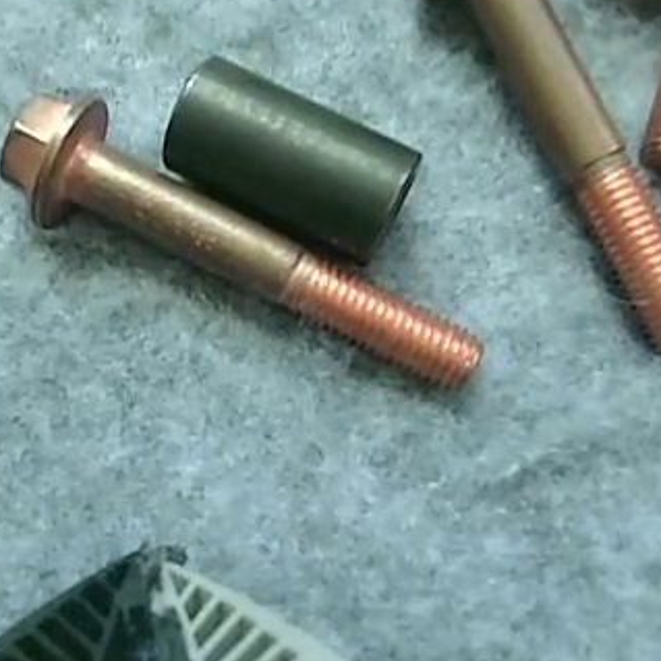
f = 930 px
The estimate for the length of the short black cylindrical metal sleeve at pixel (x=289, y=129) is 35 mm.
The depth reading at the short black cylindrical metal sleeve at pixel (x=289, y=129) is 132 mm.
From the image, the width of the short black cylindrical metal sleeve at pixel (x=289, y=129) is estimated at 18 mm.
